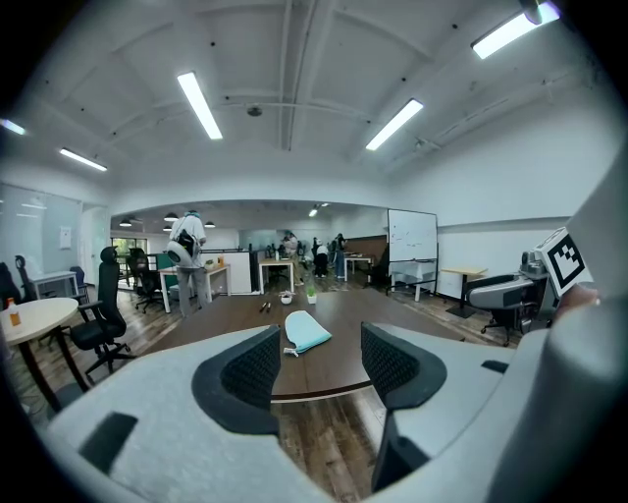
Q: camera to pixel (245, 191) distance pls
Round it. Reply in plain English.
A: 2.9 m from the camera.
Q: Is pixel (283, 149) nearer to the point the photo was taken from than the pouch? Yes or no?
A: no
